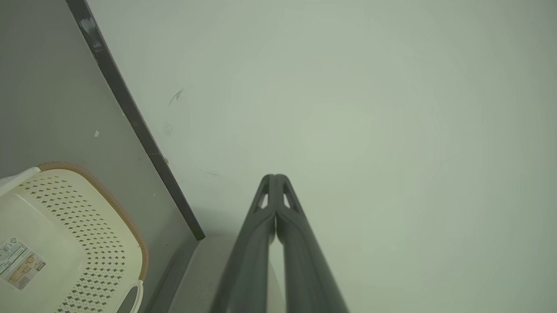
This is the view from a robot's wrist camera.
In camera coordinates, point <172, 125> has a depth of 58.2cm.
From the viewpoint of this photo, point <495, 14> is 37.4cm away.
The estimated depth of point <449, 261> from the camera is 75.0cm.
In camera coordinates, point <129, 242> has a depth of 40.5cm.
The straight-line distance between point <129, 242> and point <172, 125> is 30.5cm.
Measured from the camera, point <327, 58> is 46.0cm away.
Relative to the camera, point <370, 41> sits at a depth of 43.2cm.
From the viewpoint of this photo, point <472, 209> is 61.5cm away.
